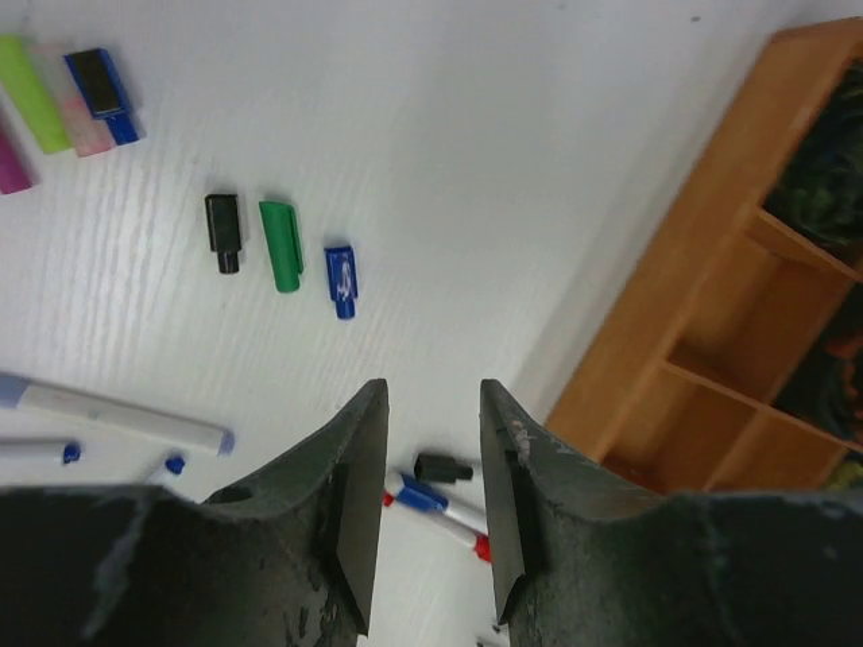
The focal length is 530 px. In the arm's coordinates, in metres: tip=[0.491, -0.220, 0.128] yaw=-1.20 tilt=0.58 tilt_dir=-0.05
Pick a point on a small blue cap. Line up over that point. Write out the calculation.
Small blue cap: pixel (73, 450)
Going straight down, the gripper lands at: (370, 280)
Offset right in the picture ≈ -0.144 m
Offset up in the picture ≈ -0.070 m
Picture right, in the arm's axes = (cos(yaw), sin(yaw)) = (cos(-1.20), sin(-1.20)) = (0.362, -0.932)
Picture up, in the arm's axes = (-sin(yaw), cos(yaw)) = (0.932, 0.362)
Move = offset right × picture right + offset up × picture up = -0.144 × (0.362, -0.932) + (-0.070) × (0.932, 0.362) = (-0.117, 0.109) m
Goal = tip + move = (0.491, -0.220) + (-0.117, 0.109) = (0.374, -0.111) m
Distance to move = √((-0.117)² + 0.109²) = 0.160 m
Lined up to begin with (within 0.02 m)? 0.160 ≥ 0.02, so no
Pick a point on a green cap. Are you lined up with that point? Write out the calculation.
Green cap: pixel (279, 219)
Going straight down, the gripper lands at: (370, 280)
Offset right in the picture ≈ -0.039 m
Offset up in the picture ≈ 0.035 m
Picture right, in the arm's axes = (cos(yaw), sin(yaw)) = (cos(-1.20), sin(-1.20)) = (0.362, -0.932)
Picture up, in the arm's axes = (-sin(yaw), cos(yaw)) = (0.932, 0.362)
Move = offset right × picture right + offset up × picture up = -0.039 × (0.362, -0.932) + 0.035 × (0.932, 0.362) = (0.019, 0.049) m
Goal = tip + move = (0.491, -0.220) + (0.019, 0.049) = (0.510, -0.171) m
Distance to move = √(0.019² + 0.049²) = 0.053 m
Lined up (within 0.02 m)? 0.053 ≥ 0.02, so no
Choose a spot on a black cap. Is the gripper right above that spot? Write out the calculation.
Black cap: pixel (223, 214)
Going straight down, the gripper lands at: (370, 280)
Offset right in the picture ≈ -0.062 m
Offset up in the picture ≈ 0.037 m
Picture right, in the arm's axes = (cos(yaw), sin(yaw)) = (cos(-1.20), sin(-1.20)) = (0.362, -0.932)
Picture up, in the arm's axes = (-sin(yaw), cos(yaw)) = (0.932, 0.362)
Move = offset right × picture right + offset up × picture up = -0.062 × (0.362, -0.932) + 0.037 × (0.932, 0.362) = (0.012, 0.071) m
Goal = tip + move = (0.491, -0.220) + (0.012, 0.071) = (0.503, -0.149) m
Distance to move = √(0.012² + 0.071²) = 0.072 m
Lined up (within 0.02 m)? 0.072 ≥ 0.02, so no
